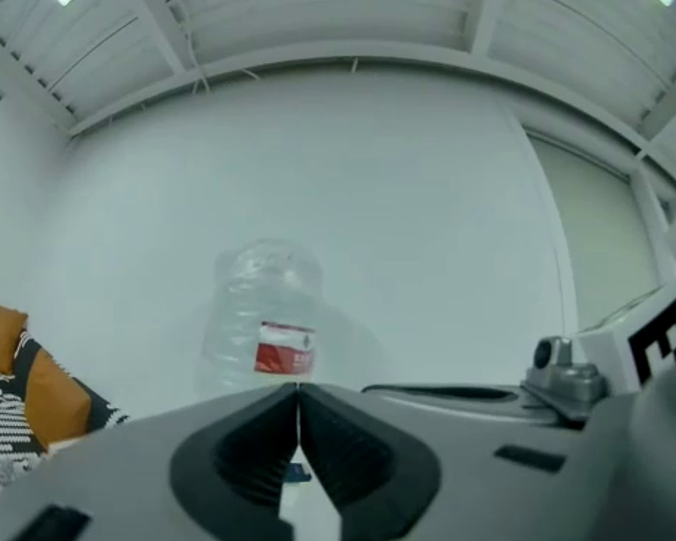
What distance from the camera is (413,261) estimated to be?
0.748 metres

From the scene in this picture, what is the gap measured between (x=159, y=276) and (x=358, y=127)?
3.687ft

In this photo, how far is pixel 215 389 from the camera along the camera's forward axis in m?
0.368

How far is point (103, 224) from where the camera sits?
2.807 ft

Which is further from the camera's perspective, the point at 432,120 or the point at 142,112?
the point at 142,112

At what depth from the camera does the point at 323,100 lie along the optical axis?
3.432 feet

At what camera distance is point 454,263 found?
0.744m

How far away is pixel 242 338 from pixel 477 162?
3.721 ft

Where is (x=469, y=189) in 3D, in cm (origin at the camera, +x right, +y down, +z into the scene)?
(54.1, -32.7, 84.1)

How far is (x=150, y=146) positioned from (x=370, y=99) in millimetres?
1392

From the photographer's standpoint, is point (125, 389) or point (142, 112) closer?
point (125, 389)

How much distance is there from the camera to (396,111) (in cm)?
100.1

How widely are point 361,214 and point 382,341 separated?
1.463 ft

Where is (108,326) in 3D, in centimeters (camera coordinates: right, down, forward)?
(-103.5, 25.8, 67.3)

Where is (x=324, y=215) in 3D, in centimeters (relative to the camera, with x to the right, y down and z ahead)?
(-4.6, -20.3, 81.1)

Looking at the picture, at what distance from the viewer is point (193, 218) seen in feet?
2.720

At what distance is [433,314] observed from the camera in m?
0.690

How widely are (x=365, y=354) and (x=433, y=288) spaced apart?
12.07 inches

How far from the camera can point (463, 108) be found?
102.1 centimetres

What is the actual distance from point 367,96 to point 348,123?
0.272 metres

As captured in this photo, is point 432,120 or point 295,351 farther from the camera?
point 432,120

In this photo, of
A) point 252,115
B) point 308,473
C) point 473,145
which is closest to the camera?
point 308,473

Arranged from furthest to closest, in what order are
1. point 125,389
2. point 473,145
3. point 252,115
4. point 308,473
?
point 252,115, point 473,145, point 125,389, point 308,473
